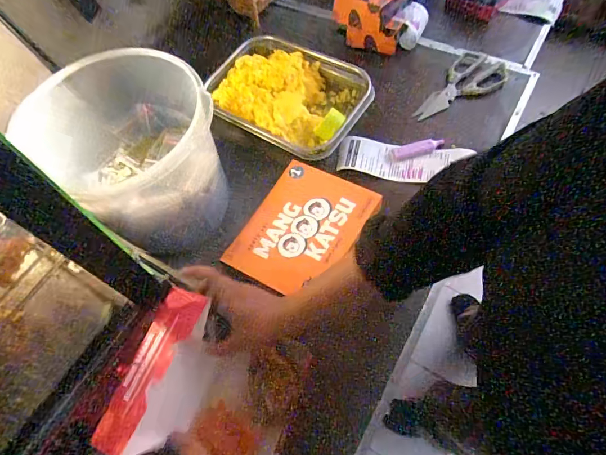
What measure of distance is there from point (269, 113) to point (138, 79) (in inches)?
8.68

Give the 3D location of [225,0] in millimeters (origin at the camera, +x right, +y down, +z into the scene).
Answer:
(-179, -525, 888)

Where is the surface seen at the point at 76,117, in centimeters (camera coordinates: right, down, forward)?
(-36.1, -17.5, 60.9)

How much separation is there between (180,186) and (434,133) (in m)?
0.47

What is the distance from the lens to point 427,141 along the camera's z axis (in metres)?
0.69

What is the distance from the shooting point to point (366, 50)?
2.633 feet

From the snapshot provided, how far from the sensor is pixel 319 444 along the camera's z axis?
0.47m

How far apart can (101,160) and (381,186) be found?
487mm

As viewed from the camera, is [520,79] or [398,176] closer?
[398,176]

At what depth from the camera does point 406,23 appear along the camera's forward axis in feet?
2.53

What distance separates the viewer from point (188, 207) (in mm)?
595

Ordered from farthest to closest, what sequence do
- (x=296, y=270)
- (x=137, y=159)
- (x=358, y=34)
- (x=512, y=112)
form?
(x=358, y=34)
(x=512, y=112)
(x=137, y=159)
(x=296, y=270)

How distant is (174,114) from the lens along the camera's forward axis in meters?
0.63

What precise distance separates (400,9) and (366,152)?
1.040 ft

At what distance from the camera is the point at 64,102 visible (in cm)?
59.0

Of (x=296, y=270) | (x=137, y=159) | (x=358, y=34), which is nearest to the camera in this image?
(x=296, y=270)

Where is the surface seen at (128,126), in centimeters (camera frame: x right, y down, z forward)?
(-29.4, -16.9, 64.5)

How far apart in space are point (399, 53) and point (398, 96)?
0.391 ft

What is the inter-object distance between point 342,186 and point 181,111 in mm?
289

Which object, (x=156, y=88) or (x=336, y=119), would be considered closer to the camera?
(x=156, y=88)

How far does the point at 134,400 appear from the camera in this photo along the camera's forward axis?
399 mm

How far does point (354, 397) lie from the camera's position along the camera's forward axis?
500mm

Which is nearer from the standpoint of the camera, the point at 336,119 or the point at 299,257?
the point at 299,257
